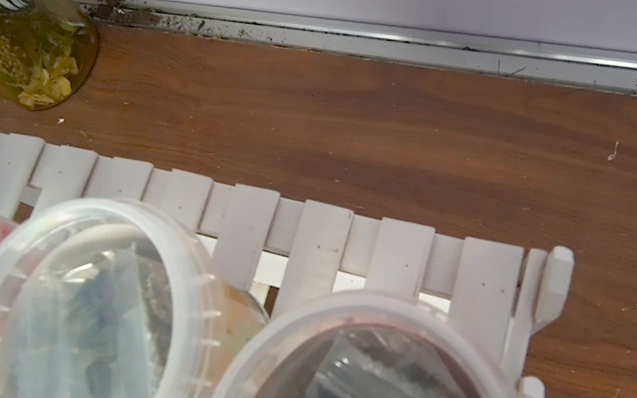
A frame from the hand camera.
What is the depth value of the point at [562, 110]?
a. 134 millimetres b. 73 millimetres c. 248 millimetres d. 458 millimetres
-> d
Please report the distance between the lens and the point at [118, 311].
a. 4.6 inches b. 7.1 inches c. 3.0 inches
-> a
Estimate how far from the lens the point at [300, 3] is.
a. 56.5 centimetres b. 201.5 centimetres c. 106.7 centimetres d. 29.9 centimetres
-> a
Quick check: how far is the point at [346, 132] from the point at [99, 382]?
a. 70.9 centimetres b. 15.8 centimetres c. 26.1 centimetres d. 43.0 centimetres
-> d
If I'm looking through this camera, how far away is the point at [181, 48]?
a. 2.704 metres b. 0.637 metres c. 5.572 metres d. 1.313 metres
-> b
